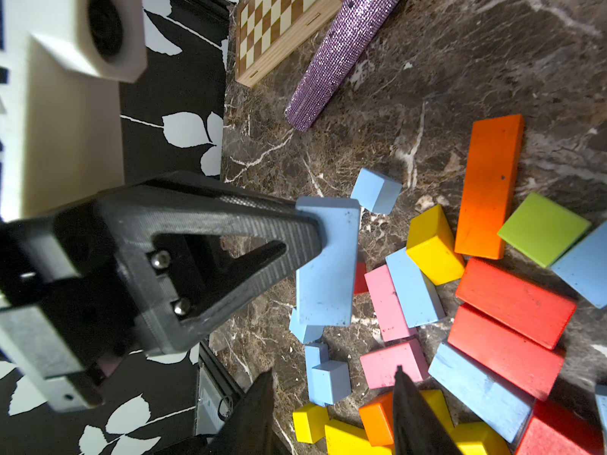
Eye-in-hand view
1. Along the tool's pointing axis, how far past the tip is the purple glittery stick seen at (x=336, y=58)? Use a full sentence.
The forward offset of the purple glittery stick seen at (x=336, y=58) from the gripper's fingertips along the approach axis is 249 mm.
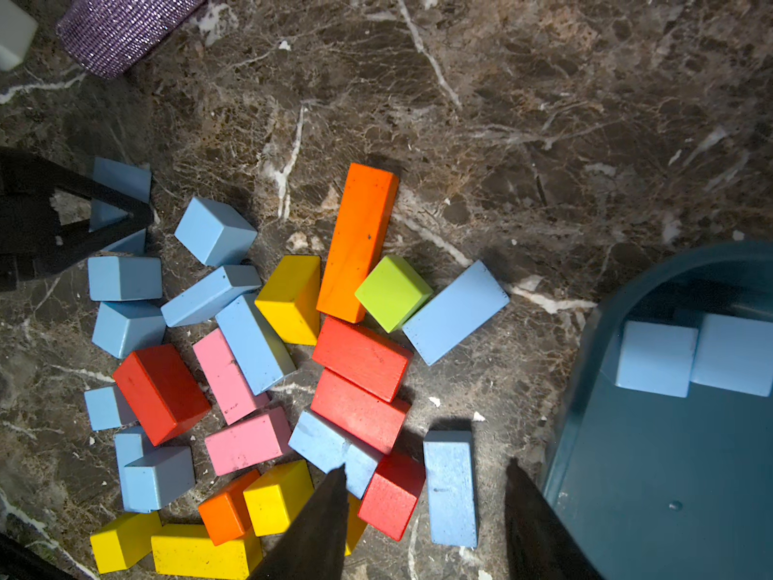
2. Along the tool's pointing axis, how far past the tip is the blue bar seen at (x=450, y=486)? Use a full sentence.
The forward offset of the blue bar seen at (x=450, y=486) from the gripper's fingertips along the approach axis is 65 mm.
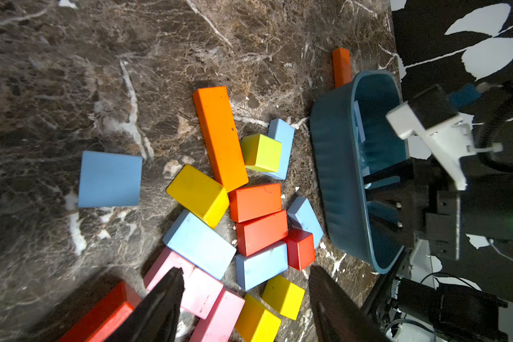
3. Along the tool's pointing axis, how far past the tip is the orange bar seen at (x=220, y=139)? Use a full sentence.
The forward offset of the orange bar seen at (x=220, y=139) from the gripper's fingertips along the approach axis is 101 mm.
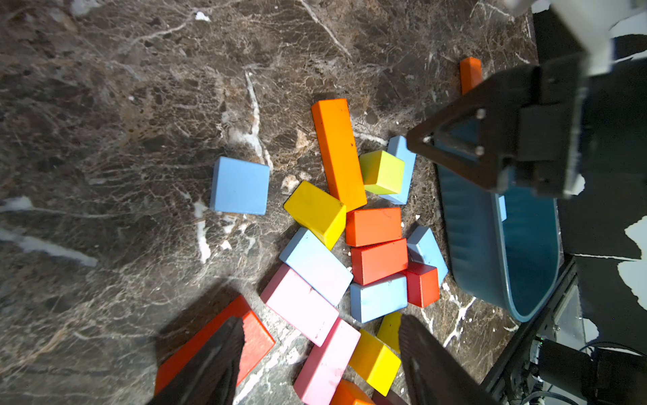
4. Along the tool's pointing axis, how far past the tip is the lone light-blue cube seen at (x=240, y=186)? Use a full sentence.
The forward offset of the lone light-blue cube seen at (x=240, y=186) from the gripper's fingertips along the approach axis is 60 mm.
